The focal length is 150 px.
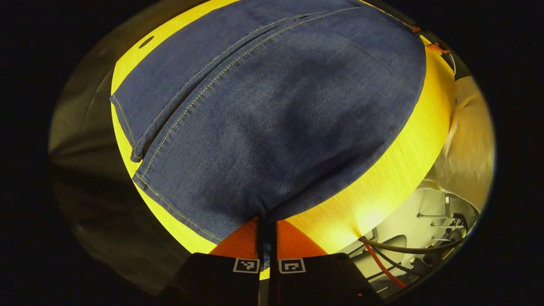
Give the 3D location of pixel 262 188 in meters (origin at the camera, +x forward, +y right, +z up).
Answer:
(0.117, -0.007, -0.032)

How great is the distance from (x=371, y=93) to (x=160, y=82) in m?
0.211

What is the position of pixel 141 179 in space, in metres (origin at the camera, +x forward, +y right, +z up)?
(0.112, -0.137, -0.030)

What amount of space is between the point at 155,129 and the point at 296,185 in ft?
0.482

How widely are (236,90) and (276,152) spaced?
6.6 cm

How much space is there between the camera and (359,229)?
11.3 centimetres

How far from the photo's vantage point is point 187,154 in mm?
115

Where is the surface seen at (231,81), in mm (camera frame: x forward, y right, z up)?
(110, -33, 68)

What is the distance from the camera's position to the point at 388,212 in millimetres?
110

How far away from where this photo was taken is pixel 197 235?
0.407 feet

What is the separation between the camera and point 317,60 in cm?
10.5

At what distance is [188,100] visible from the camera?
11.1 centimetres

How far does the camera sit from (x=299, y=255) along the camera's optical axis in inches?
2.71

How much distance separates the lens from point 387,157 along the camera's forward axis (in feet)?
0.353

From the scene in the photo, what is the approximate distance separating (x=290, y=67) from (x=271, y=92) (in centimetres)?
3.3

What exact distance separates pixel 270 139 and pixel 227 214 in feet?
0.273

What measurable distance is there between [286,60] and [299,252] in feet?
0.532

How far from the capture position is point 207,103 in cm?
11.1
